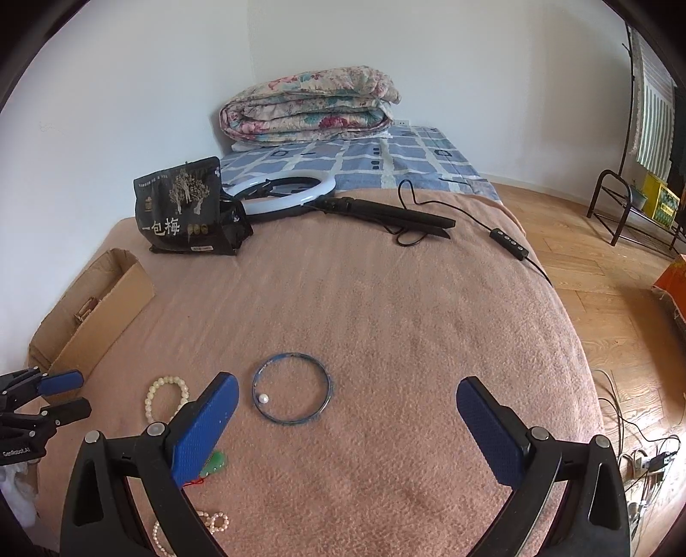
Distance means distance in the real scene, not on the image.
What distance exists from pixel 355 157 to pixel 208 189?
21.14 inches

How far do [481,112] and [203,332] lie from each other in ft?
5.368

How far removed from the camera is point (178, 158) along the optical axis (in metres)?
0.738

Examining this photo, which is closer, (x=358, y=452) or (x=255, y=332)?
(x=358, y=452)

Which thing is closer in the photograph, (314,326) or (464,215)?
(314,326)

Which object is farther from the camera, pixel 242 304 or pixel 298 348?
pixel 242 304

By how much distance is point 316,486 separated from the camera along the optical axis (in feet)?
0.517

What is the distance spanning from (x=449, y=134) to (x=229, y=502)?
5.496 ft

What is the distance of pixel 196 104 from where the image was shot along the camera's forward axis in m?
0.728

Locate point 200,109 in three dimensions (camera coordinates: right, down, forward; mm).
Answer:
(-602, -786, 761)

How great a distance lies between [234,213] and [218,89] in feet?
3.397

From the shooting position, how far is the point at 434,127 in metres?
1.196

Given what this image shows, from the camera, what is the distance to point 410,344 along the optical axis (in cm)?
24.1

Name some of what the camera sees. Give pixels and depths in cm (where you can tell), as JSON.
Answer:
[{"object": "loose pearl", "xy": [263, 398], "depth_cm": 20.7}, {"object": "dark bangle", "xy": [291, 393]}]

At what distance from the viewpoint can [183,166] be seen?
30.1 centimetres

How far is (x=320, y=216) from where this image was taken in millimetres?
431

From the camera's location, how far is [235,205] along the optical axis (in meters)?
0.354

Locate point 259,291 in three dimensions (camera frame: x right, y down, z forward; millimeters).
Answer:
(-104, -8, 310)
